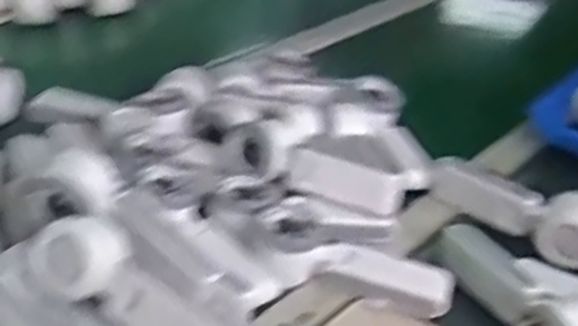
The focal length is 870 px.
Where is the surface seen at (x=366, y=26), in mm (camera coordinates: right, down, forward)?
(179, -319, 2034)

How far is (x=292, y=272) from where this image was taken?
0.731 metres

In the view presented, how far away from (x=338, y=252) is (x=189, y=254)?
14.9 cm

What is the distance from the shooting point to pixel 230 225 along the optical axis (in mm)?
762

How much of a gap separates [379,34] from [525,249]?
4.235 ft

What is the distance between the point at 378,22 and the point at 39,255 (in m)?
1.507

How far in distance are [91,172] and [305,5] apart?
1.375 meters

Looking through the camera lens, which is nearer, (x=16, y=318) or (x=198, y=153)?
(x=16, y=318)

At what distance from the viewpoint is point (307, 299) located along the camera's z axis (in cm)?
71.3

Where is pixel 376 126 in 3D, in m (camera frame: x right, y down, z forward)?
(0.095, -0.040, 0.951)

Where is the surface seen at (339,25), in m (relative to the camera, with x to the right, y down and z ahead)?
(0.117, -0.326, 2.054)

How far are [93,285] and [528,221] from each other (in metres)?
0.424

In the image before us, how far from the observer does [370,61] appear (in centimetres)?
210.1

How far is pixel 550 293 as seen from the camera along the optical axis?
2.342 feet

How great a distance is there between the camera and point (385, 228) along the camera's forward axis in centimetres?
79.9

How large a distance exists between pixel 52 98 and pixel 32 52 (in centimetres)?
32.4

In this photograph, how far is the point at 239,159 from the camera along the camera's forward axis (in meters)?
0.836

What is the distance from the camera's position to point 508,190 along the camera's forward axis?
840mm

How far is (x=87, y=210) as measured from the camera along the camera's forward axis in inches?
26.27
